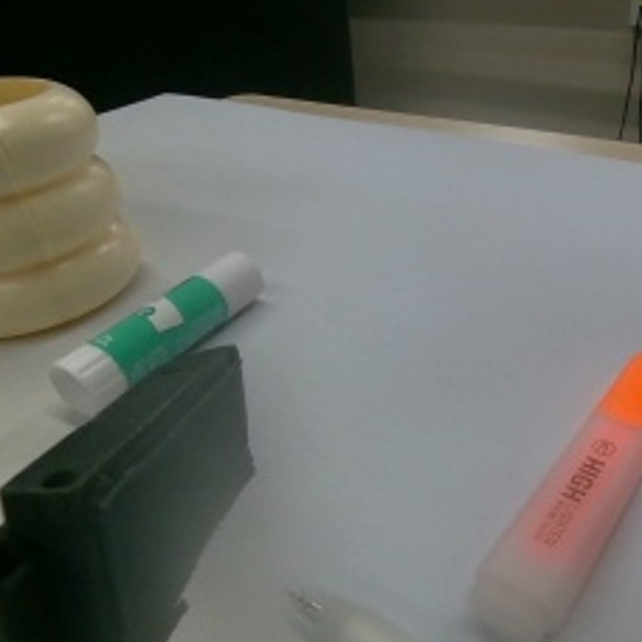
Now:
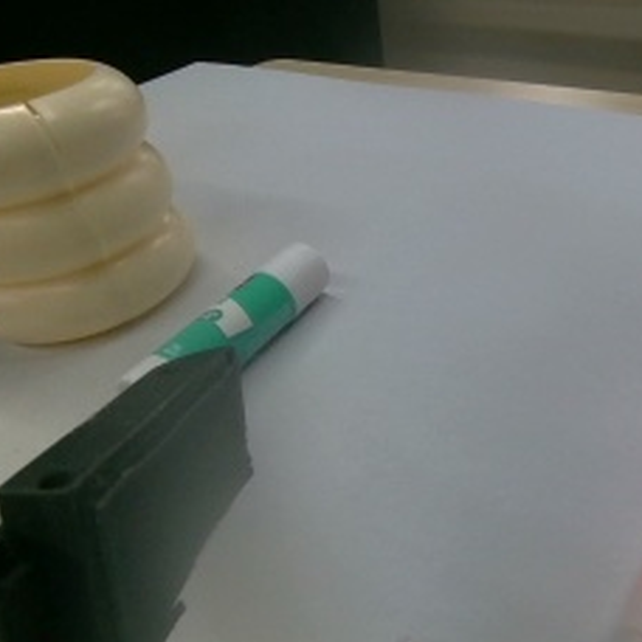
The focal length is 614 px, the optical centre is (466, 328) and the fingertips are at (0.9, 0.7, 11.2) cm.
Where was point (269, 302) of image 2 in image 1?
[202, 302]
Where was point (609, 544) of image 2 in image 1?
[485, 512]
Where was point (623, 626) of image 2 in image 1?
[480, 572]
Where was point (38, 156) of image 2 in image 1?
out of view
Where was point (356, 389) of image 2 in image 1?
[276, 382]
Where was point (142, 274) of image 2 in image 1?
[85, 277]
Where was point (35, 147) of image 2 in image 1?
out of view
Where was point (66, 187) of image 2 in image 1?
[13, 191]
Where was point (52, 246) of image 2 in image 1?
out of view
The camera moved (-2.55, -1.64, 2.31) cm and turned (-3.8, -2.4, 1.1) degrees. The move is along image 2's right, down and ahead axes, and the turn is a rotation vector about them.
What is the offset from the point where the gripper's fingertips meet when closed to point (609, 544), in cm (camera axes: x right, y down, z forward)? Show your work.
Match in image 1: (485, 512)
Lens distortion: small
Corrected for the turn = (485, 512) rotated by (3.8, 2.4, -1.1) degrees = (513, 468)
Shift in x = 513 - 609 = -96 px
Pixels from centre = 513 - 466 = 47 px
Depth = (focal length * move right - pixels from centre * move ahead) / shift = (614 * (-2.55) - 47 * 2.31) / (-96) = (-1565.7 - 108.57) / (-96) = -1674.27 / (-96) = 17.4 cm
Right of the camera = (x - centre x) * depth / focal length = (609 - 466) * 17.4 / 614 = 4.1 cm
Down from the camera = (y - centre y) * depth / focal length = (544 - 328) * 17.4 / 614 = 6.1 cm
Offset = (right, down, depth) - fingertips = (4.1, 6.1, 17.4) - (0.9, 0.7, 11.2) = (3.2, 5.4, 6.2) cm
Between the fingers? no
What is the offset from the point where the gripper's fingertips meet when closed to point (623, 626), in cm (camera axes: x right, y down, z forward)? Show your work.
Match in image 1: (480, 572)
Lens distortion: small
Corrected for the turn = (480, 572) rotated by (3.8, 2.4, -1.1) degrees = (509, 526)
Shift in x = 509 - 623 = -114 px
Pixels from centre = 509 - 466 = 43 px
Depth = (focal length * move right - pixels from centre * move ahead) / shift = (614 * (-2.55) - 43 * 2.31) / (-114) = (-1565.7 - 99.33) / (-114) = -1665.03 / (-114) = 14.6 cm
Right of the camera = (x - centre x) * depth / focal length = (623 - 466) * 14.6 / 614 = 3.7 cm
Down from the camera = (y - centre y) * depth / focal length = (626 - 328) * 14.6 / 614 = 7.1 cm
Offset = (right, down, depth) - fingertips = (3.7, 7.1, 14.6) - (0.9, 0.7, 11.2) = (2.8, 6.4, 3.4) cm
Between the fingers? no
